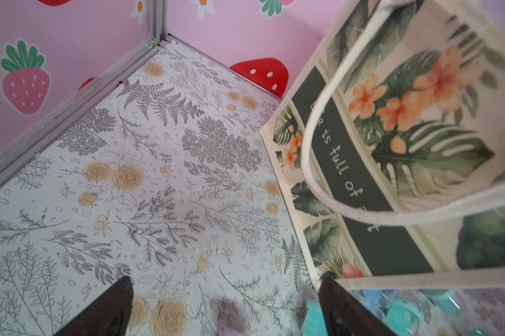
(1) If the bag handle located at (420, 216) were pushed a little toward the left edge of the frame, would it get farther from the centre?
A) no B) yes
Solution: A) no
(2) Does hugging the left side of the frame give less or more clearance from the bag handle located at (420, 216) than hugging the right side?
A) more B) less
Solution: A) more
